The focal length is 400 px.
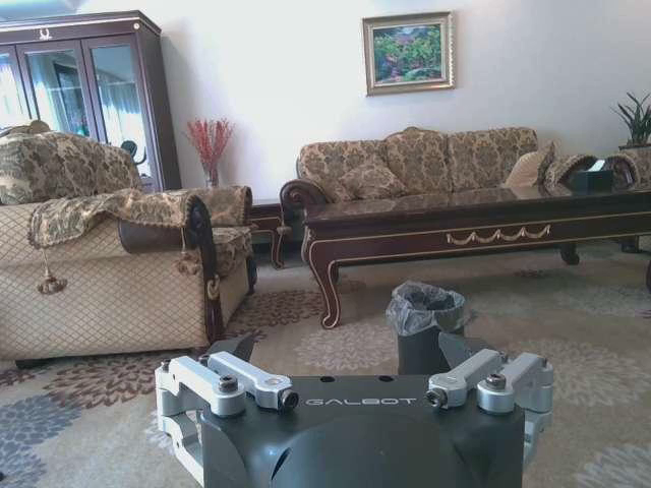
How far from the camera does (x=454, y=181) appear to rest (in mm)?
3447

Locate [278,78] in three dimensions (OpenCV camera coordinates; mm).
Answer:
(-445, -1545, 3622)

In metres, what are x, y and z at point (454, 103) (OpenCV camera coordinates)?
(1.162, -1.341, 3.668)

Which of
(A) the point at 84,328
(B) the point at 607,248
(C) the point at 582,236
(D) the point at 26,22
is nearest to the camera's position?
(A) the point at 84,328

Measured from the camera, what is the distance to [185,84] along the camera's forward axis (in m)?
3.63

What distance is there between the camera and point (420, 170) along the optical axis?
11.303 ft

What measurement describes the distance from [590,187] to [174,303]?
195.4 centimetres

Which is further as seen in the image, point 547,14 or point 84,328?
point 547,14

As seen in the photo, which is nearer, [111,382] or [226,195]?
[111,382]

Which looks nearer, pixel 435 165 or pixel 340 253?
pixel 340 253

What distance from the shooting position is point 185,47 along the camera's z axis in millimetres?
3570

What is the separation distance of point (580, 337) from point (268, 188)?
114.29 inches

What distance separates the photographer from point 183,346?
1620 mm

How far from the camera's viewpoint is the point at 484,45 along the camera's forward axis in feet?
11.72

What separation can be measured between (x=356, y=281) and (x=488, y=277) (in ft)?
2.65

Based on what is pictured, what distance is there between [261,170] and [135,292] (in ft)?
7.85

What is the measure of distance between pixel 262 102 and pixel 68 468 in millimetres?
3252

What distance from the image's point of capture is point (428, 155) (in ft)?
11.32

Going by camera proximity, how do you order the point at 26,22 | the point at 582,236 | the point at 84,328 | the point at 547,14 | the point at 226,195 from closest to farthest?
the point at 84,328 → the point at 582,236 → the point at 226,195 → the point at 26,22 → the point at 547,14

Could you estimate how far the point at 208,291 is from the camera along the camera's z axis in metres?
1.63

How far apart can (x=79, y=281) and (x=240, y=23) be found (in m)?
2.91

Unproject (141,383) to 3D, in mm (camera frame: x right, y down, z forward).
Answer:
(-680, 493, 1463)

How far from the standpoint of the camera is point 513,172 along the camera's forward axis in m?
3.29
